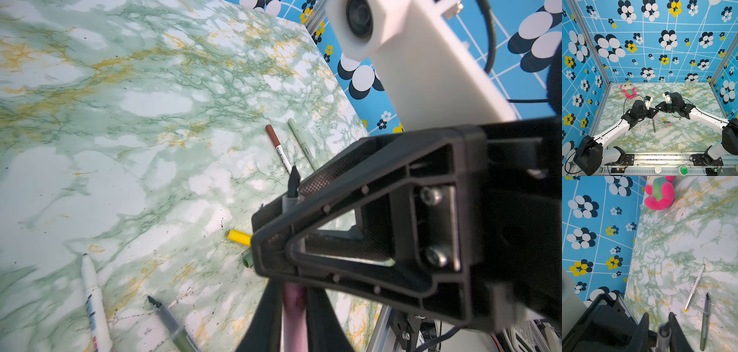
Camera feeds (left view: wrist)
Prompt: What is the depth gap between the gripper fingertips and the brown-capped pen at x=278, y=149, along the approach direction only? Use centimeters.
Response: around 27.5 cm

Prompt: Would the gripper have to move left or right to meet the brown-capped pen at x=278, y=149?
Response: left

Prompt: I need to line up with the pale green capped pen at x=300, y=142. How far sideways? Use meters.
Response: right by 0.021 m

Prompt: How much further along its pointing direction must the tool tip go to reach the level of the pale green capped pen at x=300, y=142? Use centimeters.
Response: around 32.2 cm

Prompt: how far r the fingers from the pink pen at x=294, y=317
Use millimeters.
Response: around 15 mm

